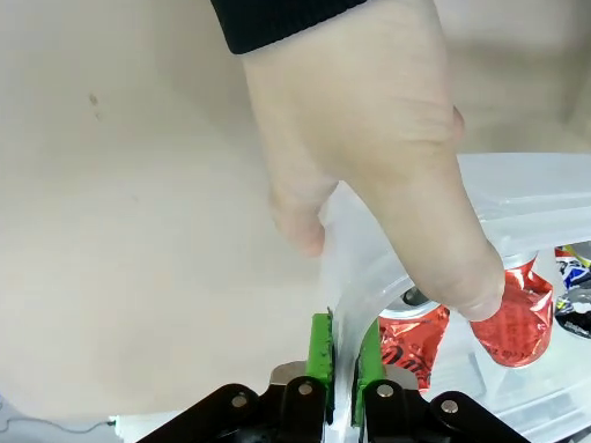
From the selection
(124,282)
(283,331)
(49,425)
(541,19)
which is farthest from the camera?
(49,425)

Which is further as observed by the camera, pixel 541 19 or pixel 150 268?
pixel 150 268

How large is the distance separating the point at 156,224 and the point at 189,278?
0.067 meters

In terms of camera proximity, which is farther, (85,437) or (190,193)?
(85,437)

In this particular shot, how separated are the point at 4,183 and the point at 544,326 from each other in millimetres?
441

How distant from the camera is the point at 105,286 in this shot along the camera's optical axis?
0.383 m

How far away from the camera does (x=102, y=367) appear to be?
0.453 m

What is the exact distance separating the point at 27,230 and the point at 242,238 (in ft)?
0.673

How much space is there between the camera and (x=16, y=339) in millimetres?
410

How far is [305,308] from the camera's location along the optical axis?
1.431 ft

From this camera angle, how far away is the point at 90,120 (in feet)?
0.953

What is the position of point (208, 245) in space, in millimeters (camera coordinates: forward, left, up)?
(373, 78, -21)

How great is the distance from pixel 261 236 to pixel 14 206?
0.760 feet

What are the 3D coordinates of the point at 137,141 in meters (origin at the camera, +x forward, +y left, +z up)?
(0.307, 0.123, 0.062)

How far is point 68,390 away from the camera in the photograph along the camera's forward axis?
0.475m

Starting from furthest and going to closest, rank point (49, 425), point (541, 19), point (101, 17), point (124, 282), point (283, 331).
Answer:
point (49, 425) > point (283, 331) > point (124, 282) > point (541, 19) > point (101, 17)

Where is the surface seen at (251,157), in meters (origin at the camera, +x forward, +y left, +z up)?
(0.330, 0.035, 0.051)

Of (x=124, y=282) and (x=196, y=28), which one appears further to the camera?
(x=124, y=282)

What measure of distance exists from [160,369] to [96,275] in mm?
159

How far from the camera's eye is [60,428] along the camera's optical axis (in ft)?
6.703

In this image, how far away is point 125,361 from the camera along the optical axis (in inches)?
17.75

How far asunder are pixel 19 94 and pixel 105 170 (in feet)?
0.321

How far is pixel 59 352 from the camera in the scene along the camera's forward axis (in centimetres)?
42.9
